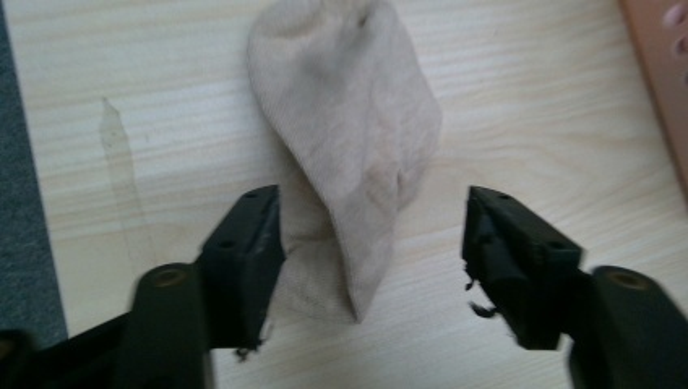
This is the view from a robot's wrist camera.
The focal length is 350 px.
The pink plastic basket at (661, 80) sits 17.7cm from the camera.
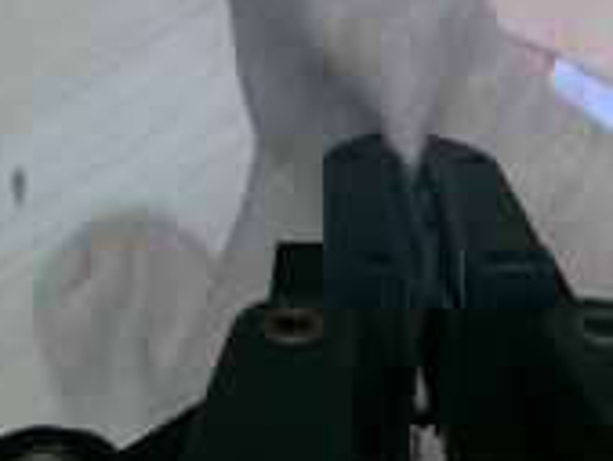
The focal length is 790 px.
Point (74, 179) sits 34.6cm from the camera.
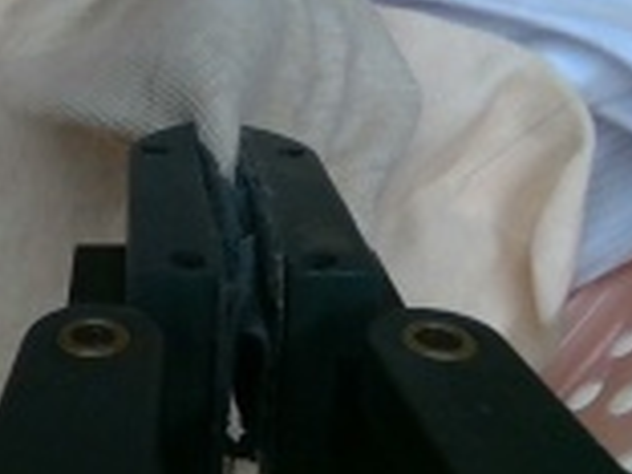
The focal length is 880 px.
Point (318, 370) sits 8.6cm from the camera.
